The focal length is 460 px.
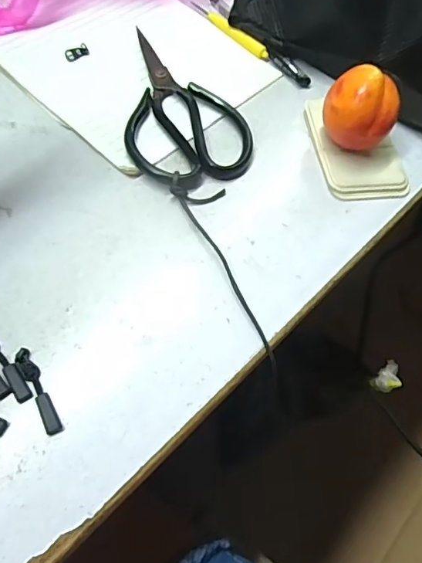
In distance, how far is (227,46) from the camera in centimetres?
44.2

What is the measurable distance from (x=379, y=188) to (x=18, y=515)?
0.338 meters

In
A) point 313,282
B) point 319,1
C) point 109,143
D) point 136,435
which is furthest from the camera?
point 319,1

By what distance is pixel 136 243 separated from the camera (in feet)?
1.094

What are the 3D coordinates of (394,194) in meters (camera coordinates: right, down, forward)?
(0.148, -0.070, 0.376)

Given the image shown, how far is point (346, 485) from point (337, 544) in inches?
4.55

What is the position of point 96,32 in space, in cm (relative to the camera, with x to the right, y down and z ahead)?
(-10.7, -23.1, 43.2)

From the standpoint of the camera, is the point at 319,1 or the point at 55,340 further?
the point at 319,1

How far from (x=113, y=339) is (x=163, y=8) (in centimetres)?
34.5

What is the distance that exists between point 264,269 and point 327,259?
0.050 metres

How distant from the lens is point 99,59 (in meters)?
0.416

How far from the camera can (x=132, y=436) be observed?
0.268 meters

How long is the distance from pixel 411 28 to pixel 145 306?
328mm

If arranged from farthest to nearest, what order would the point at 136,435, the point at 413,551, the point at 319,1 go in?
the point at 413,551 → the point at 319,1 → the point at 136,435

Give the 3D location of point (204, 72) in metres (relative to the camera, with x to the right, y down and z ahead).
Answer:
(-0.006, -0.188, 0.421)

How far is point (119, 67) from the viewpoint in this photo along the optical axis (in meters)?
0.411

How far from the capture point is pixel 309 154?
0.393m

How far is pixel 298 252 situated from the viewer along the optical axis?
0.345 m

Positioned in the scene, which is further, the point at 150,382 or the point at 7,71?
the point at 7,71

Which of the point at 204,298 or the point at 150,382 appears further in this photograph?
the point at 204,298

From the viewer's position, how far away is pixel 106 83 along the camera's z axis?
40.1 centimetres

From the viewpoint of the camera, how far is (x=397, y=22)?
1.318 ft
